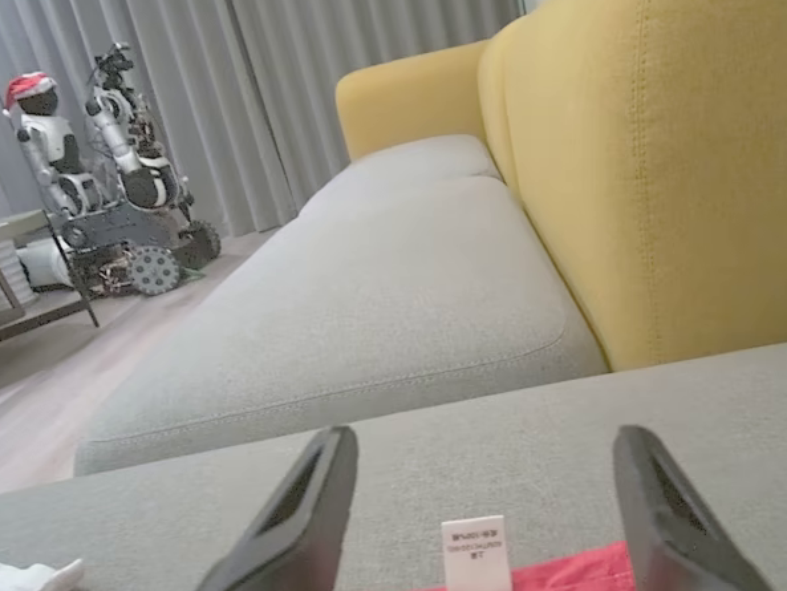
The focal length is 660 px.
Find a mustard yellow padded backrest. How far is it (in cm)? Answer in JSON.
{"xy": [738, 84], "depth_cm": 48.3}
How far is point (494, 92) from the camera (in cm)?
174.1
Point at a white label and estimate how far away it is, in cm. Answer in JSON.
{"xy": [473, 539], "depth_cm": 29.2}
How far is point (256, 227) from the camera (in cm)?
368.3
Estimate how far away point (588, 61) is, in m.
0.568
